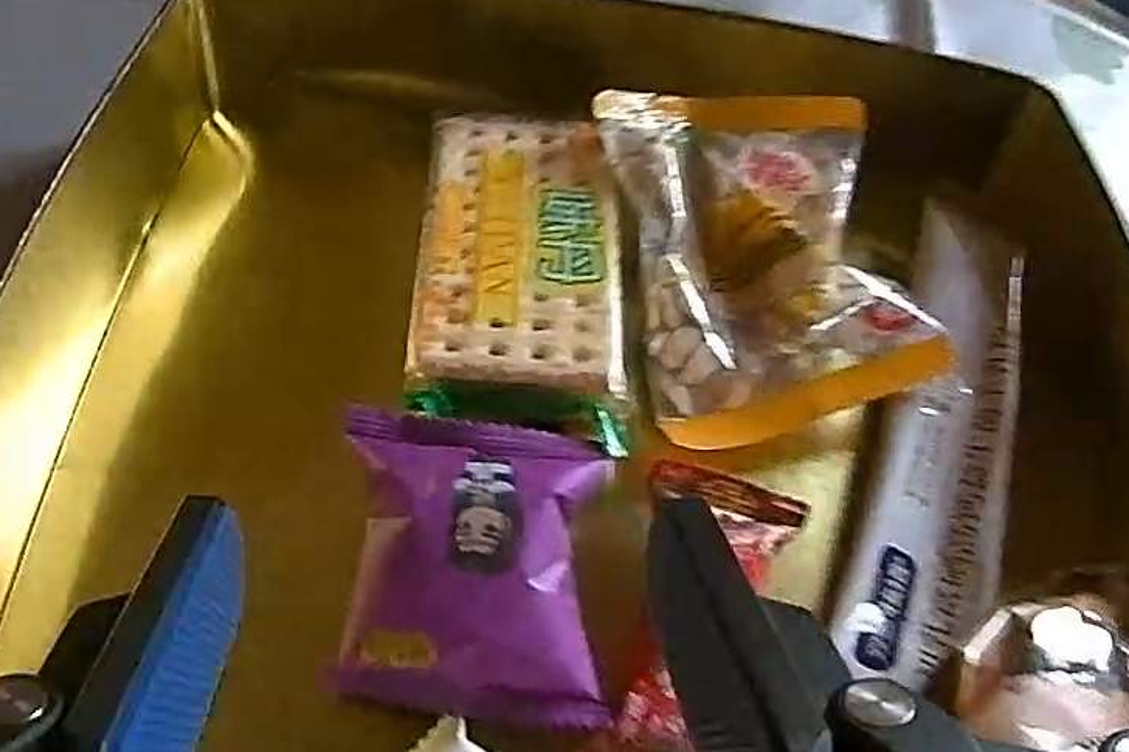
Question: What's the distance to the orange nut bag near (760, 267) from the camera position? A rough figure will do.
Answer: 231 mm

Question: How wide should I open the fingers to get around the cracker pack? A rough figure will do.
Answer: 50 mm

Question: At which pixel can you see a gold tin, and how far away, in mm?
Answer: (95, 355), 240 mm

Question: Where in the image do you see a purple packet, and how far from the camera (in mm)?
Answer: (479, 588), 177 mm

